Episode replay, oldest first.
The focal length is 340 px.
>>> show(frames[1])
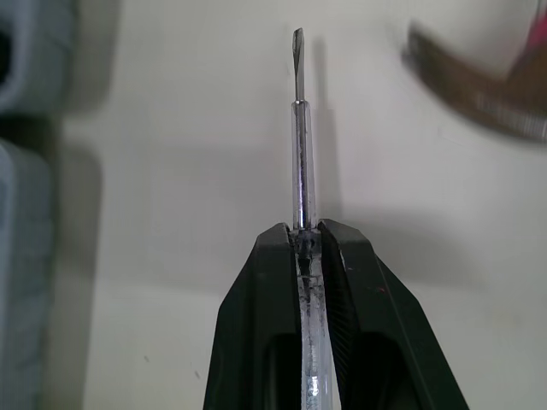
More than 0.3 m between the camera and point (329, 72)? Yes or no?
no

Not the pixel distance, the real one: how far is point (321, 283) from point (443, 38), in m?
Between point (321, 283) and point (443, 38), the distance is 0.082 m.

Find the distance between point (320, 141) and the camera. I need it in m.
From the lens, point (320, 141) is about 0.108 m away.

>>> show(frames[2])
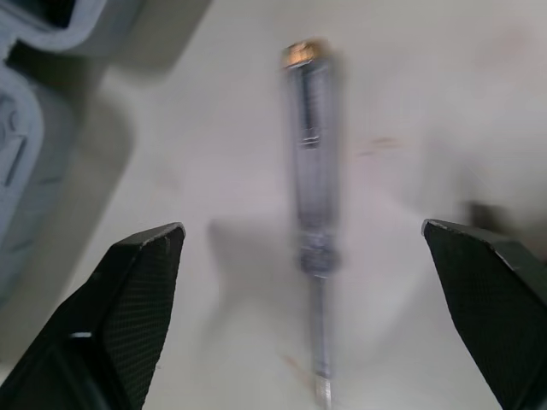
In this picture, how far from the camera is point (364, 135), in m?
Point (364, 135) is at a depth of 0.104 m.

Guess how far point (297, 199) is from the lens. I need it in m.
The camera sees point (297, 199) at a depth of 0.111 m.

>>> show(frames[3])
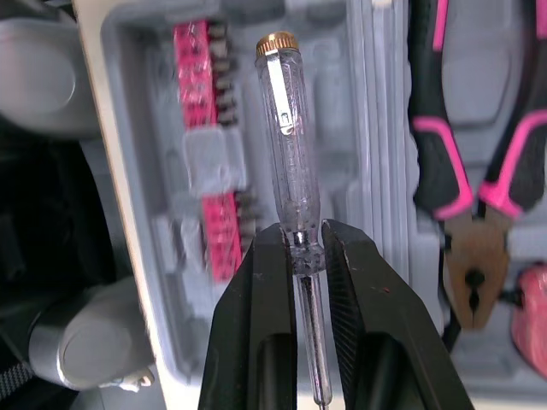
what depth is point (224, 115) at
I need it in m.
Looking through the camera, point (224, 115) is about 0.157 m away.

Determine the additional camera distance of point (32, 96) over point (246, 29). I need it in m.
Relative to point (246, 29), point (32, 96) is further back by 0.110 m.

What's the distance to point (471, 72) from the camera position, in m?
From the lens, point (471, 72) is about 0.137 m away.

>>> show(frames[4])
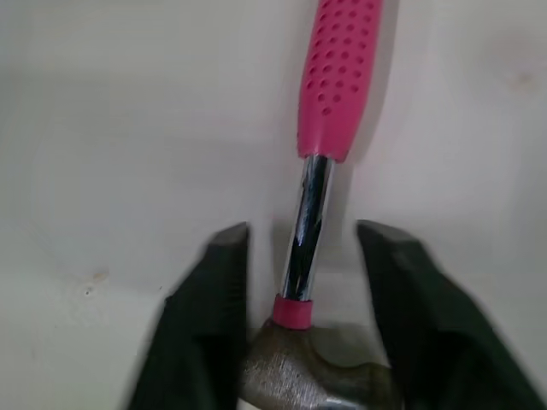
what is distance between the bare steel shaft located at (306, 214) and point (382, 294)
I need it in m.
A straight line from the bare steel shaft located at (306, 214) to point (382, 294) would be 0.034 m long.

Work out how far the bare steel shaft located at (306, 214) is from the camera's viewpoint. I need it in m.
The bare steel shaft located at (306, 214) appears at a camera distance of 0.102 m.

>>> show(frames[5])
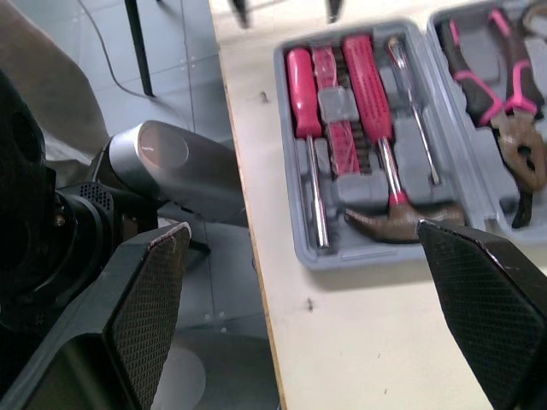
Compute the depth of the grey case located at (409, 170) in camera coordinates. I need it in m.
The grey case located at (409, 170) lies at roughly 0.233 m from the camera.

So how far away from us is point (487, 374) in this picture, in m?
From the lens, point (487, 374) is about 0.071 m away.

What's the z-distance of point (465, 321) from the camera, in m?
From the viewpoint of this photo, point (465, 321) is 0.079 m away.

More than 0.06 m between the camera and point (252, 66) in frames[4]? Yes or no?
yes

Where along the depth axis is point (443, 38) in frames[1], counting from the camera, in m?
Measured from the camera, point (443, 38) in frames[1] is 0.100 m away.

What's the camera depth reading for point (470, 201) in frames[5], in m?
The distance between the lens and point (470, 201) in frames[5] is 0.214 m.

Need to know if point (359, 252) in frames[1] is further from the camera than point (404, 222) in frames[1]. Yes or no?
no

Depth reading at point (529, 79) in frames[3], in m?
From the lens, point (529, 79) in frames[3] is about 0.132 m away.

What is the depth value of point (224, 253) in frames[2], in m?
Relative to the camera, point (224, 253) in frames[2] sits at a depth of 0.118 m.

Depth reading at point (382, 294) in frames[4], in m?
From the lens, point (382, 294) in frames[4] is about 0.079 m away.

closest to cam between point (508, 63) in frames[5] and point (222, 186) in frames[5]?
Between point (508, 63) in frames[5] and point (222, 186) in frames[5], the lens is nearest to point (508, 63) in frames[5].

